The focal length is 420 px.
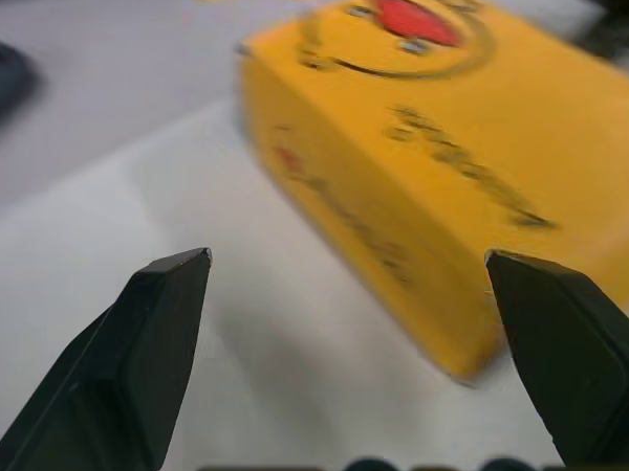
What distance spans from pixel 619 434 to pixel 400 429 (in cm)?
11.2

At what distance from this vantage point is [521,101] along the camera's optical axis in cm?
17.2

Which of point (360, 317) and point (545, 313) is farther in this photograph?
point (360, 317)

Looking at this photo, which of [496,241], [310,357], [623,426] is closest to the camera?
[623,426]

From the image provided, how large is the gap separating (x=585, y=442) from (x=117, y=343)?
78mm

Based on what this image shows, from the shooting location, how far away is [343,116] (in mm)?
169

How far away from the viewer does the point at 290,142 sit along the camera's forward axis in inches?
7.99

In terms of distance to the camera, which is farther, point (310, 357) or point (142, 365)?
point (310, 357)

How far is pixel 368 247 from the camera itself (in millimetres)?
183

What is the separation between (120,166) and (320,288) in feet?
0.475

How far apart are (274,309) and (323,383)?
0.136 ft

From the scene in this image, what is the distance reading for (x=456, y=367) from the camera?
165 millimetres

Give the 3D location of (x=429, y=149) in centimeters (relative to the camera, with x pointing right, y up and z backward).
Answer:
(4.4, 3.3, -15.7)

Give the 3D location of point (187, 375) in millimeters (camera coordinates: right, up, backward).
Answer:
(-27, -30, -86)

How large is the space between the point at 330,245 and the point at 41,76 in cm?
25.4

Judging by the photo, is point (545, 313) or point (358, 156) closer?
point (545, 313)

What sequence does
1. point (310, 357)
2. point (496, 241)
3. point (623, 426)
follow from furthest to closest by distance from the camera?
point (310, 357) > point (496, 241) > point (623, 426)

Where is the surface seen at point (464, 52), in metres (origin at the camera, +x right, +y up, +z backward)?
(0.070, 0.086, -0.193)

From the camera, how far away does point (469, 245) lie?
0.436 feet

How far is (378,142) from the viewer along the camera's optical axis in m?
0.160

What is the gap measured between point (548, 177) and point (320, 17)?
0.452 feet

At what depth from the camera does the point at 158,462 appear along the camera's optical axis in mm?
71

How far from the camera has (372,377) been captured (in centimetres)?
17.4
